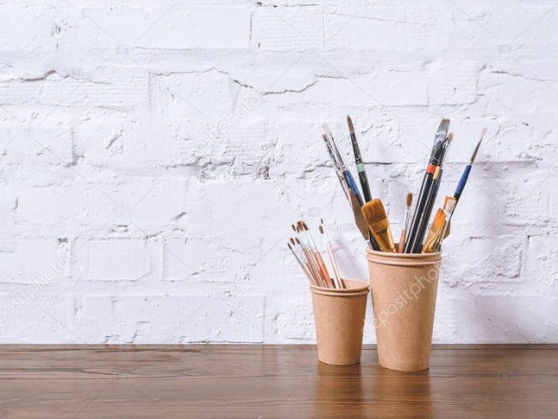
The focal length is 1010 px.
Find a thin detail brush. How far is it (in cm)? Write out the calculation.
Pixel: (331, 257)
Endpoints: (321, 219), (342, 288)
Size in the image = sqrt((342 - 321)^2 + (288 - 219)^2) = 72 px
Physical size ≈ 8.8 cm
Distance = focal length * physical size / size in the image = 1010 * 8.8 / 72 = 123.4 cm
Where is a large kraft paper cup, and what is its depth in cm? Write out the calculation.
Pixel: (404, 307)
Endpoints: (403, 253), (404, 370)
Size in the image = sqrt((404 - 403)^2 + (370 - 253)^2) = 117 px
Physical size ≈ 13.6 cm
Distance = focal length * physical size / size in the image = 1010 * 13.6 / 117 = 117.4 cm
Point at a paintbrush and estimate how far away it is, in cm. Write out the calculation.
Pixel: (360, 174)
Endpoints: (347, 115), (377, 250)
Size in the image = sqrt((377 - 347)^2 + (250 - 115)^2) = 138 px
Physical size ≈ 16.7 cm
Distance = focal length * physical size / size in the image = 1010 * 16.7 / 138 = 122.2 cm
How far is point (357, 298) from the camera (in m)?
1.201
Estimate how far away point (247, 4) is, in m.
1.301
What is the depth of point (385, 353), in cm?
120.6
